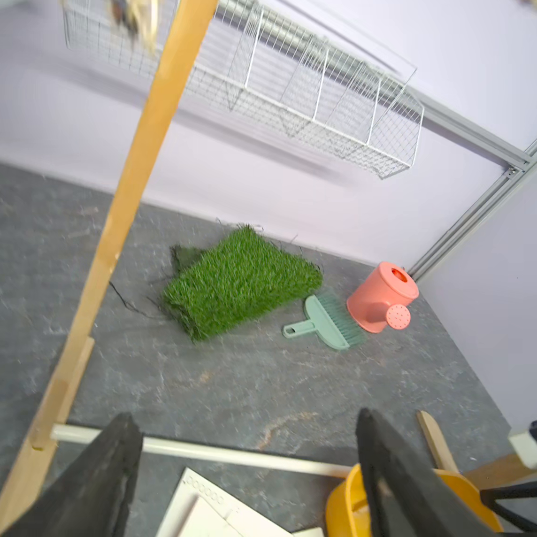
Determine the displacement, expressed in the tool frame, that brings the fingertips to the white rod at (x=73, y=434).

left: 0.174m, then down: 0.219m, then forward: 0.150m

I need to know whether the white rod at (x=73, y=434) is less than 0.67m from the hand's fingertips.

yes

